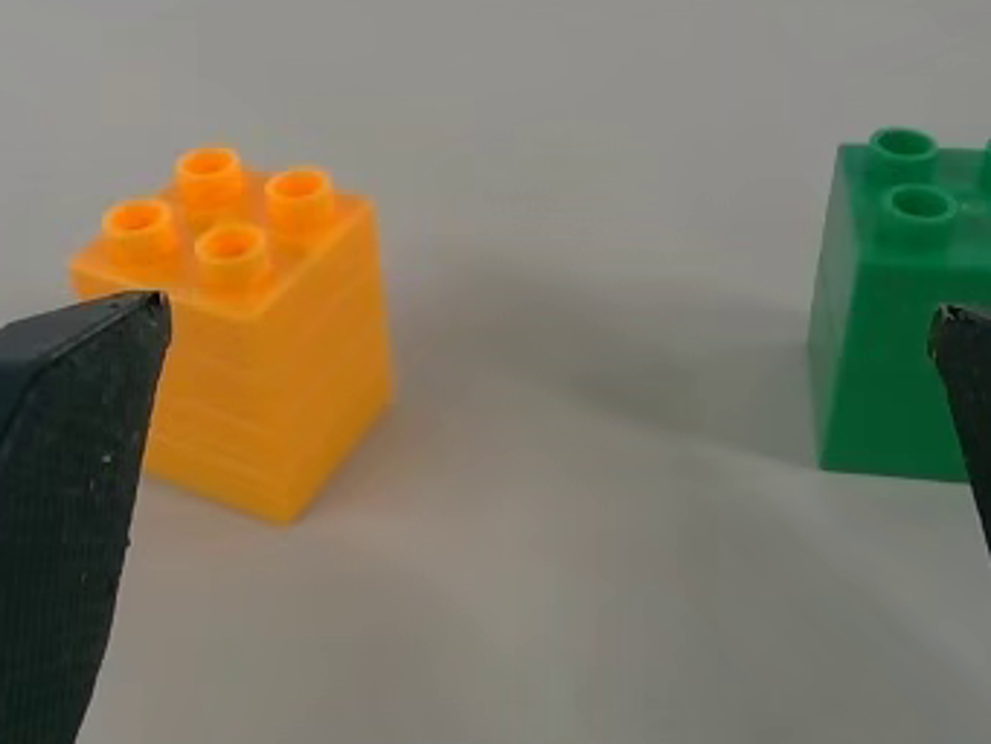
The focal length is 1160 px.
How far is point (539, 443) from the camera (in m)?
0.18
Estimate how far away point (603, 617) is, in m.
0.15
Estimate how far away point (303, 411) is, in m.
0.17
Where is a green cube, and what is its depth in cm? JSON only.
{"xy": [928, 222], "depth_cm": 15.4}
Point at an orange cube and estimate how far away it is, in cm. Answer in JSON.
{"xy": [277, 382], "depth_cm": 16.0}
